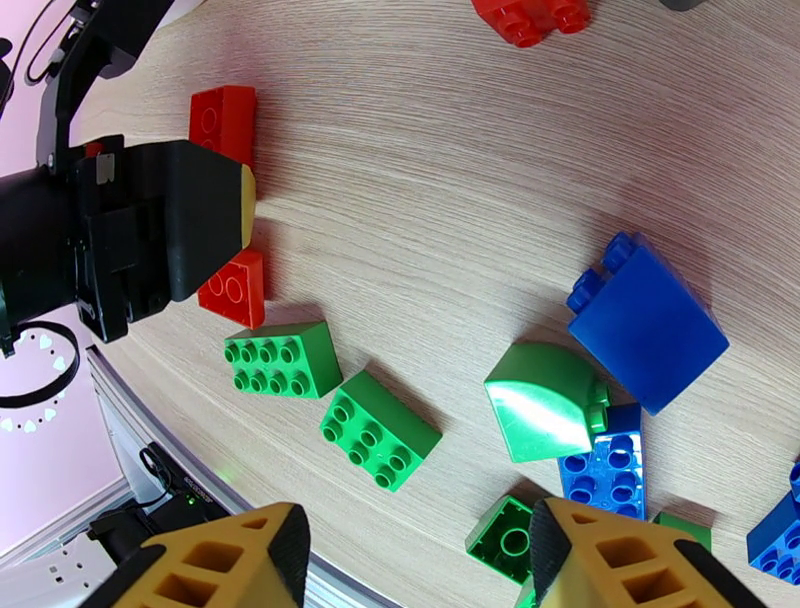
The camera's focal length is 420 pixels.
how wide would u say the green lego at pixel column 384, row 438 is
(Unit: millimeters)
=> 47 millimeters.
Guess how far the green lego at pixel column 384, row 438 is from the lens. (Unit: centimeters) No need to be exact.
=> 17 centimeters.
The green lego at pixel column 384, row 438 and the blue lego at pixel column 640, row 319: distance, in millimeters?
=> 117 millimeters.
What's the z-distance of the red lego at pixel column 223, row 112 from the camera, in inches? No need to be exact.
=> 6 inches.
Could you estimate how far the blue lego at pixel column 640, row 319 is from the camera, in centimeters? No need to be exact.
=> 10 centimeters.
